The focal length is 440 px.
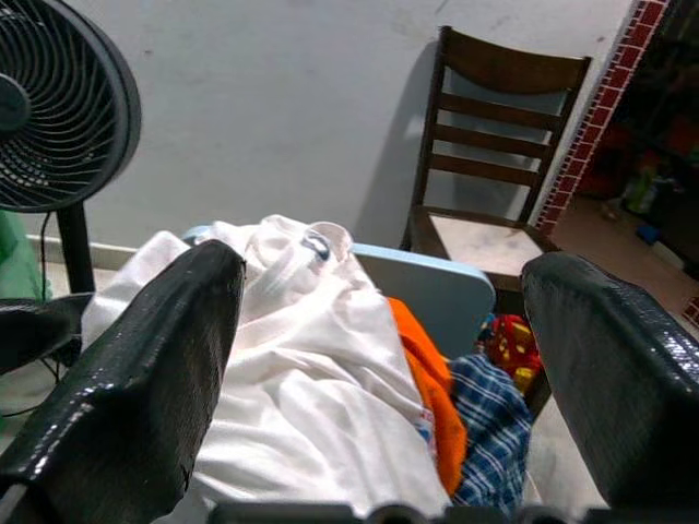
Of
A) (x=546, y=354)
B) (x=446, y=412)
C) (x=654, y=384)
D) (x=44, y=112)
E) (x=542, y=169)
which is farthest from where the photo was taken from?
(x=542, y=169)

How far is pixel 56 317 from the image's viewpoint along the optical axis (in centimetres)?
34.2

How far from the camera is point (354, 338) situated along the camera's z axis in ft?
0.95

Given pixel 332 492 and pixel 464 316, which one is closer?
pixel 332 492

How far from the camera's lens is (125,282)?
30.9cm

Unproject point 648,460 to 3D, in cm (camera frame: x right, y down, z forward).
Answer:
(4.4, 2.9, 6.4)

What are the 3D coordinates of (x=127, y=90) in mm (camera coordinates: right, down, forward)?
(-270, -206, 539)

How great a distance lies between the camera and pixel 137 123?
1.862ft

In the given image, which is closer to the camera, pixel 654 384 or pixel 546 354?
pixel 654 384

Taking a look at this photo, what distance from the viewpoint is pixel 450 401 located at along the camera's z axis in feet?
1.22

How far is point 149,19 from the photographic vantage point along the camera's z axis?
1037 millimetres

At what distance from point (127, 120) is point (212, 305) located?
21.64 inches

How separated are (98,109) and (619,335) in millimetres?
598

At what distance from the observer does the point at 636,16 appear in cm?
106.7

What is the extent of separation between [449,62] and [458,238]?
1.437 ft

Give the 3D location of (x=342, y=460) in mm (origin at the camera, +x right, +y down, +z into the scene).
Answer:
(-3, 103, 224)

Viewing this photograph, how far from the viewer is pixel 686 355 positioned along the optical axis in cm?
6.1

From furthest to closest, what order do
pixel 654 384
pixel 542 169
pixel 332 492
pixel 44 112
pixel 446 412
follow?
pixel 542 169, pixel 44 112, pixel 446 412, pixel 332 492, pixel 654 384

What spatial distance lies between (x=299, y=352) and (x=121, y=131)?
42.1 centimetres

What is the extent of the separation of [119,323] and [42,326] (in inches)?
12.94

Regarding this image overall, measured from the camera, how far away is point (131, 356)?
6.0 cm

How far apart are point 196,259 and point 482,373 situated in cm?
34.2

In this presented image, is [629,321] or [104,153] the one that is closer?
[629,321]
